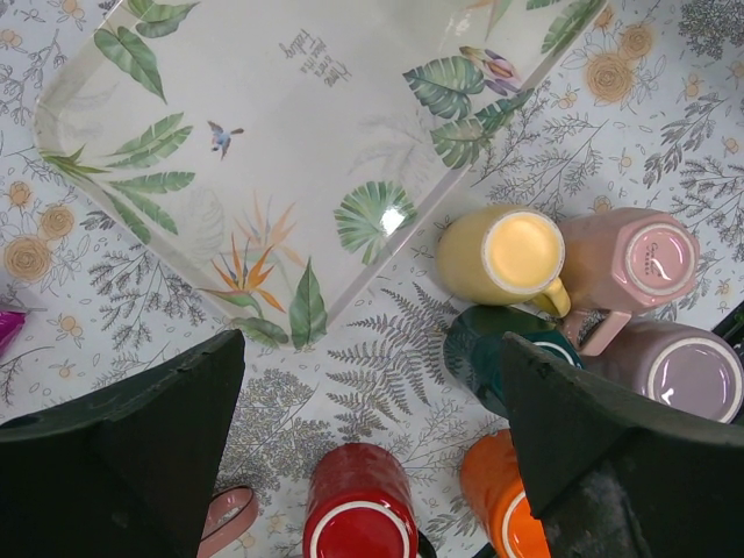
Query: Turn the image a quarter turn counterclockwise. Which of the red mug at pixel x=360, y=506 or the teal mug at pixel x=479, y=328 would then be further right?
Result: The red mug
Query: If my eyes are on the teal mug at pixel x=479, y=328 and I'm where the camera is, should I glance right or left to spot the red mug at pixel x=360, y=506?
Result: Left
Query: Rejecting the object shown higher in the frame, which of the red mug at pixel x=360, y=506 or the teal mug at pixel x=479, y=328 would be chosen?
Result: The red mug
